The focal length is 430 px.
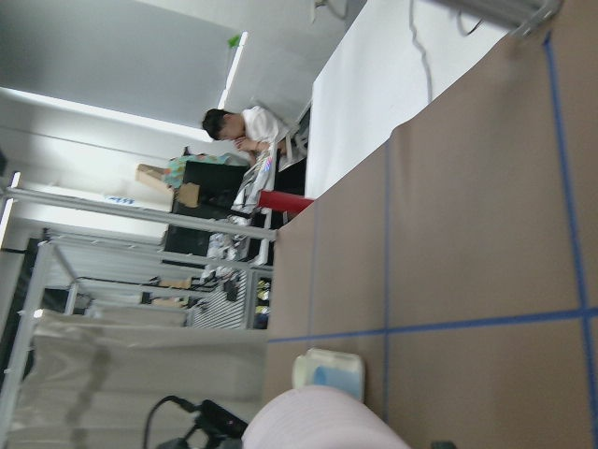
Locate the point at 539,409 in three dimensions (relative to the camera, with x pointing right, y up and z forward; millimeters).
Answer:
(270, -210, 486)

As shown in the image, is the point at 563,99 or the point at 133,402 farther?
the point at 133,402

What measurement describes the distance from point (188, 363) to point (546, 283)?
5.726 feet

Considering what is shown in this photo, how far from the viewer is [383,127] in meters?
1.19

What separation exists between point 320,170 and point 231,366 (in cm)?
102.5

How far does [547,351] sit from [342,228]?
63.0cm

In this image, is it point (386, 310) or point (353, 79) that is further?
point (353, 79)

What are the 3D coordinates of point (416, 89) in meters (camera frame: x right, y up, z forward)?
(0.283, 0.326, 1.053)

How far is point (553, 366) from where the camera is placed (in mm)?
479

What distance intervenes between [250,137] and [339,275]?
1.95 metres

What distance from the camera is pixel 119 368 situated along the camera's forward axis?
73.69 inches

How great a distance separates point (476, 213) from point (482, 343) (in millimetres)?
184

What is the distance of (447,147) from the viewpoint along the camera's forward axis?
72.7 centimetres

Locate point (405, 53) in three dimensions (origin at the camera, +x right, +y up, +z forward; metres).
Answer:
(0.276, 0.446, 1.138)

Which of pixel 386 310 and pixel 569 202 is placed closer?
pixel 569 202

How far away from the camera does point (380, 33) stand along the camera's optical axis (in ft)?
4.25

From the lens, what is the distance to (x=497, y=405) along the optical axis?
542 mm

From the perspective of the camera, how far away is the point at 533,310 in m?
0.52

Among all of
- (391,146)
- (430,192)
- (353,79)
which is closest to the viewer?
(430,192)

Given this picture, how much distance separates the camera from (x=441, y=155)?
2.421ft

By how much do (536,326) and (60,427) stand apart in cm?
189.9

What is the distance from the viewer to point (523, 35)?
0.58 meters

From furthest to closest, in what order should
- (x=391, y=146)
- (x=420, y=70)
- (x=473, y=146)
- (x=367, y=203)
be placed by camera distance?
1. (x=420, y=70)
2. (x=367, y=203)
3. (x=391, y=146)
4. (x=473, y=146)
